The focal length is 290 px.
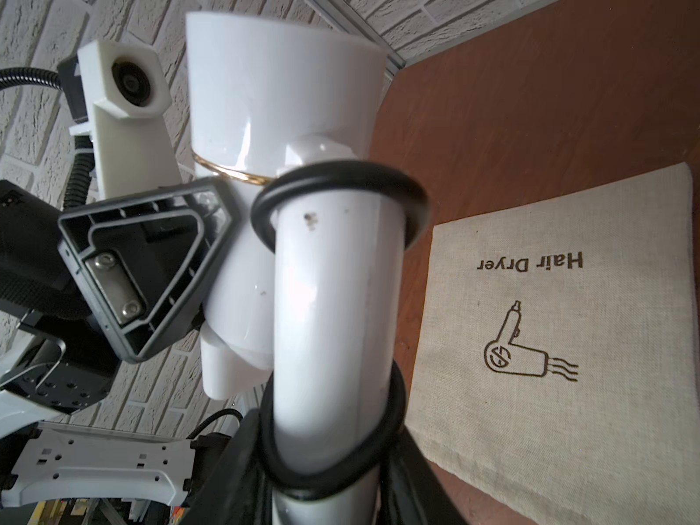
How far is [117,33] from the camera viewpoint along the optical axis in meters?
0.478

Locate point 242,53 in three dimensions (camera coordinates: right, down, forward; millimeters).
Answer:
(-28, -51, 74)

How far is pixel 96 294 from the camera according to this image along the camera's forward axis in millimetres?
129

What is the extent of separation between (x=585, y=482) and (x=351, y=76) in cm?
27.9

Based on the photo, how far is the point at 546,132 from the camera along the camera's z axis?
317 millimetres

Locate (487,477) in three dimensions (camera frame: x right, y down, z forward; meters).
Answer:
(0.114, 0.168, 0.261)

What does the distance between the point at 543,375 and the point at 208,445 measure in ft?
1.584

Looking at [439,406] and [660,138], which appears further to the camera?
[439,406]

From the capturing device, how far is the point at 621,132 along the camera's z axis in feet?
0.871

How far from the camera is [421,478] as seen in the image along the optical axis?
68 millimetres

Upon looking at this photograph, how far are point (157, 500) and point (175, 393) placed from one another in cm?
35.1

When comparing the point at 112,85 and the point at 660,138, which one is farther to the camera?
the point at 660,138

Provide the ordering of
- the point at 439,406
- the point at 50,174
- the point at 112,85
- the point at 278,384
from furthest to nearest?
the point at 50,174 > the point at 439,406 > the point at 112,85 > the point at 278,384

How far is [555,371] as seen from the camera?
24.8 cm

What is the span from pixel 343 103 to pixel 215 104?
0.039 meters

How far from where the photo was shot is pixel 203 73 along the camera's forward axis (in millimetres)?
82

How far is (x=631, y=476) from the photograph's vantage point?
201 mm

